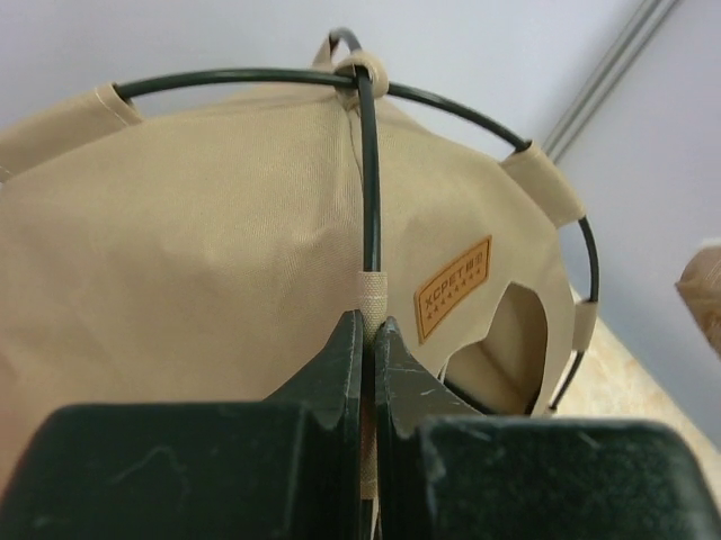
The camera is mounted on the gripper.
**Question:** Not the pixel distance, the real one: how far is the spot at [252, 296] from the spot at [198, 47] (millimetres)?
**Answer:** Around 272mm.

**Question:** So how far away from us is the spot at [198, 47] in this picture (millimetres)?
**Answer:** Around 348mm.

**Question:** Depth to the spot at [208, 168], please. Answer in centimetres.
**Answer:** Around 18.2cm.

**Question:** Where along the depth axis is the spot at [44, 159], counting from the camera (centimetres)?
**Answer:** Around 18.3cm.

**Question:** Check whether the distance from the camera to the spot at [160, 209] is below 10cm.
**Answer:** No.

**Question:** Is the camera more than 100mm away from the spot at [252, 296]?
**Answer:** Yes.

